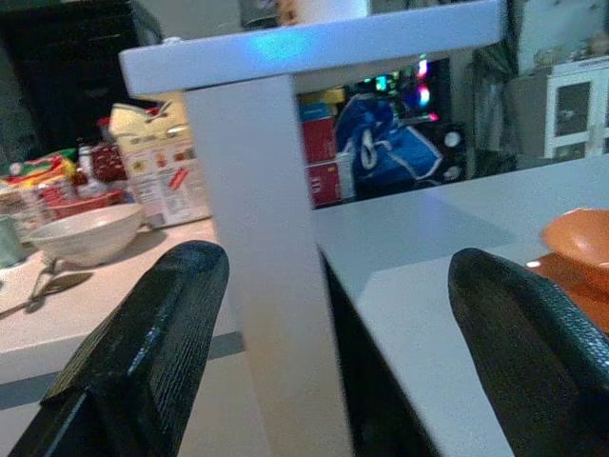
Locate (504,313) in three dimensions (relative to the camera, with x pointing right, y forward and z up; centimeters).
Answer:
(3.9, 7.6, -1.6)

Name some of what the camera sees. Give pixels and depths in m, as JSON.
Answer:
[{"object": "white pillar", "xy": [262, 238], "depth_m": 0.351}]

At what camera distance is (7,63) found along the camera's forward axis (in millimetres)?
826

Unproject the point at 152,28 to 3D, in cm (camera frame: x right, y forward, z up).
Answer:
(-37.0, 91.9, 48.7)

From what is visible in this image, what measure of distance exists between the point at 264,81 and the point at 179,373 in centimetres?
28.2

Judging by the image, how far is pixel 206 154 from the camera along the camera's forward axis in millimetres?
320

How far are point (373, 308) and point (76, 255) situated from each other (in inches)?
15.52

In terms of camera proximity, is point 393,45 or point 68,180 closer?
point 393,45

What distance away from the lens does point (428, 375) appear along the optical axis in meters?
0.343

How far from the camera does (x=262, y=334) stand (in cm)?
38.5

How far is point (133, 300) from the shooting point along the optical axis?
2.76 inches

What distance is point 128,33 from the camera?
81.7cm

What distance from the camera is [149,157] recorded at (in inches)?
24.85

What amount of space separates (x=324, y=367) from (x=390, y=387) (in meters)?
0.074

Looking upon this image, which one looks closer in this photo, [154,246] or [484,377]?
[484,377]

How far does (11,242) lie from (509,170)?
1142 millimetres

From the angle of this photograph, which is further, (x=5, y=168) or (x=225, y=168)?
(x=5, y=168)

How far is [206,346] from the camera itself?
8.8 cm
